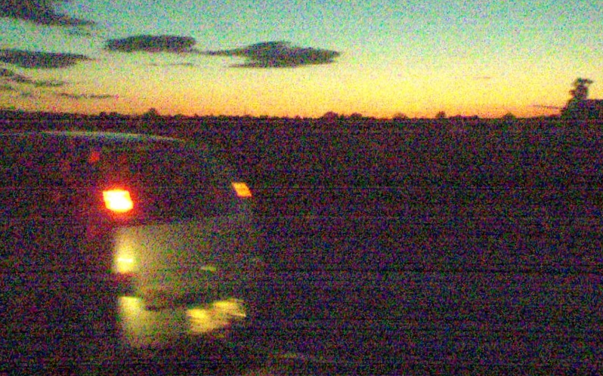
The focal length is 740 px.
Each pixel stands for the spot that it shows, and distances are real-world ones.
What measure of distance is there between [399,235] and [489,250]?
7.58ft

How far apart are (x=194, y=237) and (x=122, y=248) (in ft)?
1.65

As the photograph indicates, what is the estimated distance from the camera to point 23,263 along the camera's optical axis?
4.58 metres

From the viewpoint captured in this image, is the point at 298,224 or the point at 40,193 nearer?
the point at 298,224

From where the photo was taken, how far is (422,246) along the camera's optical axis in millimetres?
11771

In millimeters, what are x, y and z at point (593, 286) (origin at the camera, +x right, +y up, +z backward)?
(3271, -1055, -8475)

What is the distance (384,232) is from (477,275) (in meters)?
4.42

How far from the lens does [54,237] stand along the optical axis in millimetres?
4427

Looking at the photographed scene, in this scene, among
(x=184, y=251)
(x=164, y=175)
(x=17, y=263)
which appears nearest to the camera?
(x=184, y=251)

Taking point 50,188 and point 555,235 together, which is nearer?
point 50,188

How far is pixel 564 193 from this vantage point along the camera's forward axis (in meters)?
16.1

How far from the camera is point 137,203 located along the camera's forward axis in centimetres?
419

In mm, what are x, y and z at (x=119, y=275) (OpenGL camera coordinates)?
(-1023, -469, -4152)

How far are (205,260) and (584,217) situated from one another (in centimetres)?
1068

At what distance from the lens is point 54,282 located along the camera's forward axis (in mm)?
4409

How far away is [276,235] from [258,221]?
0.41 feet

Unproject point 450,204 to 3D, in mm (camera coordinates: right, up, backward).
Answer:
(2675, -277, -13458)

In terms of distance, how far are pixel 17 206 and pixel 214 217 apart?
199 centimetres

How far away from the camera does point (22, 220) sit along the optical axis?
15.5 ft

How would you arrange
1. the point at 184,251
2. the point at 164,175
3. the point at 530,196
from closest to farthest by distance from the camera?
the point at 184,251
the point at 164,175
the point at 530,196

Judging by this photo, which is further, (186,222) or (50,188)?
(50,188)

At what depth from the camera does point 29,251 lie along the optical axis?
4.55 m

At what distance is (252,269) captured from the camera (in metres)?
3.86
